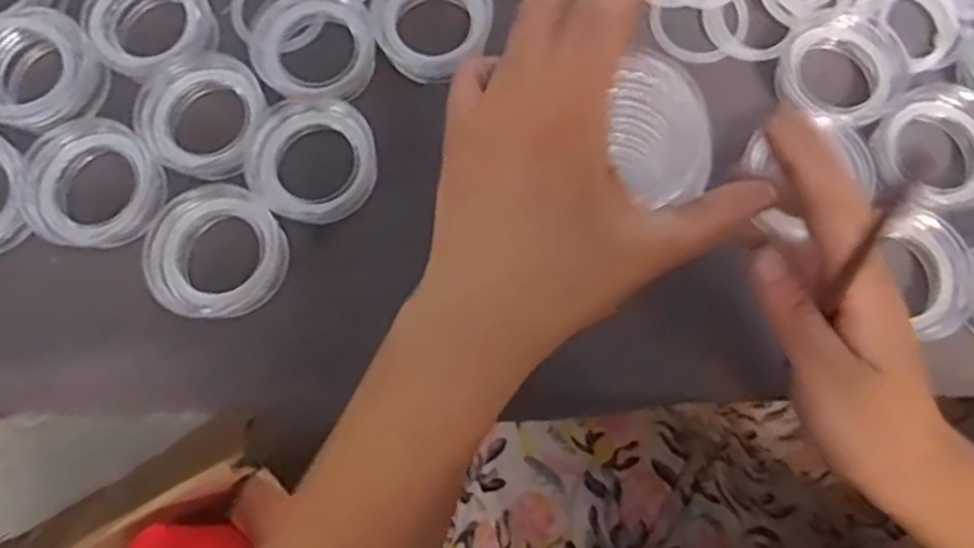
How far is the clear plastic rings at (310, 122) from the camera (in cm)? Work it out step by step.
Edge pixels: (244, 161), (377, 161)
Actual span ~ 7.4 cm
Apparent span = 377 - 244 = 133 px
Focal length ~ 780 px
Distance = focal length * actual span / apparent span = 780 * 7.4 / 133 = 43.4 cm
